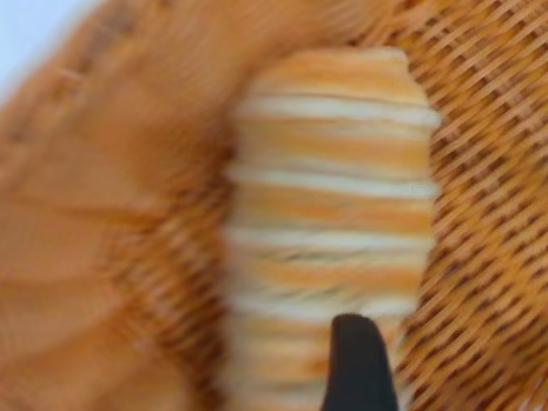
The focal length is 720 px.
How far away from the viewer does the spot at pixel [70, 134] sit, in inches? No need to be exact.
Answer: 9 inches.
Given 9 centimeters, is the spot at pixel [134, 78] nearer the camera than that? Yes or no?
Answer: No.
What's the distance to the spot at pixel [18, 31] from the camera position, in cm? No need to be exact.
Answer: 23 centimeters.
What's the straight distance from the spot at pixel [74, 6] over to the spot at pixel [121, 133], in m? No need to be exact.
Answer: 0.05 meters.
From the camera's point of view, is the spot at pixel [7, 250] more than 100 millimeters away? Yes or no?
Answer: Yes.
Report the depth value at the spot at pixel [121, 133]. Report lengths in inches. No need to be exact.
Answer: 9 inches.
